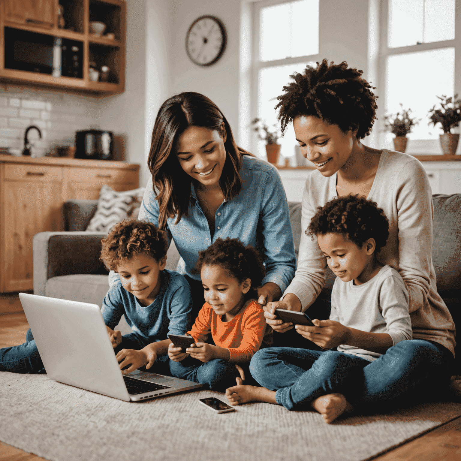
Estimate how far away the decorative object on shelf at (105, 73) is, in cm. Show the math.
Edges: (105, 65), (103, 81)
Actual size ~ 13.9 cm
Size in pixels = sqrt((105 - 103)**2 + (81 - 65)**2) = 16 px
Focal length ~ 550 px
Distance = focal length * actual size / size in pixels = 550 * 13.9 / 16 = 477.8 cm
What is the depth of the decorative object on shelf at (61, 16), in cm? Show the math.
Edges: (61, 4), (61, 28)
Actual size ~ 19.0 cm
Size in pixels = 28 - 4 = 24 px
Distance = focal length * actual size / size in pixels = 550 * 19.0 / 24 = 435.4 cm
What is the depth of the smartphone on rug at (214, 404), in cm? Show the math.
Edges: (198, 399), (235, 410)
Actual size ~ 10.2 cm
Size in pixels = sqrt((235 - 198)**2 + (410 - 399)**2) = 39 px
Distance = focal length * actual size / size in pixels = 550 * 10.2 / 39 = 143.8 cm
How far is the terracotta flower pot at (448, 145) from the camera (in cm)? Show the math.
Edges: (449, 132), (449, 154)
Actual size ~ 12.8 cm
Size in pixels = 154 - 132 = 22 px
Distance = focal length * actual size / size in pixels = 550 * 12.8 / 22 = 320.0 cm
